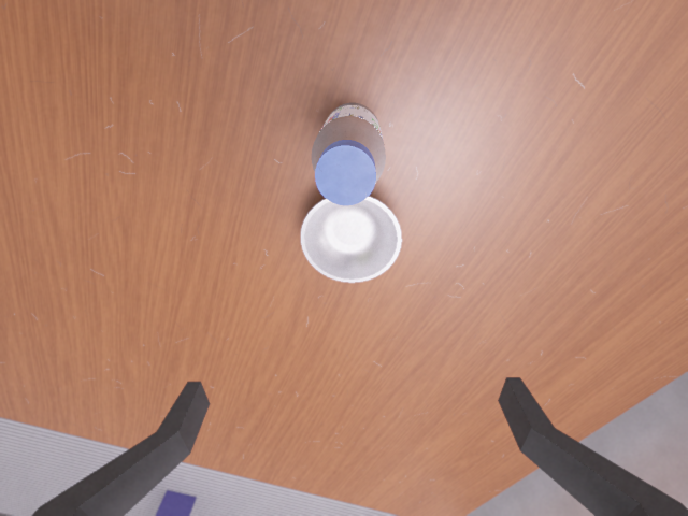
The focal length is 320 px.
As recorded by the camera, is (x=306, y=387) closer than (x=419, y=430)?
Yes

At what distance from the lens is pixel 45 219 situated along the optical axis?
30.4 cm

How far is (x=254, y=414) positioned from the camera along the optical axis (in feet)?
1.491

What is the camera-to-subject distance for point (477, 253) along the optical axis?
29.9cm

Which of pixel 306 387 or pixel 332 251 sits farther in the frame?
pixel 306 387

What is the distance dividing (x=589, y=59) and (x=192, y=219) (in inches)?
12.96

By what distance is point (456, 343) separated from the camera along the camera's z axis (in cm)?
36.1

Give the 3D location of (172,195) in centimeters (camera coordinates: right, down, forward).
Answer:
(-15.1, -5.6, 28.4)

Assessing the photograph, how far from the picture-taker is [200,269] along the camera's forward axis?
32.5 centimetres

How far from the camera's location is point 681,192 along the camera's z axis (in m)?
0.260

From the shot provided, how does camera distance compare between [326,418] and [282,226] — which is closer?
[282,226]

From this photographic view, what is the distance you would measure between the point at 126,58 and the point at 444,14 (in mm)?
222

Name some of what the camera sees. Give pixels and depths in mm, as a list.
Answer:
- bowl (350, 240): 294 mm
- bottle (347, 157): 152 mm

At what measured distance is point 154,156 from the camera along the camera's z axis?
267 millimetres

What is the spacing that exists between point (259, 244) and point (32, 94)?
203 millimetres

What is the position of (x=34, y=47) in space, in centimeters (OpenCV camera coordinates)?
(-22.1, -15.0, 23.0)

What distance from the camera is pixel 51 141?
0.868ft

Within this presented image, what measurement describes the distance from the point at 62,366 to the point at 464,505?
667mm
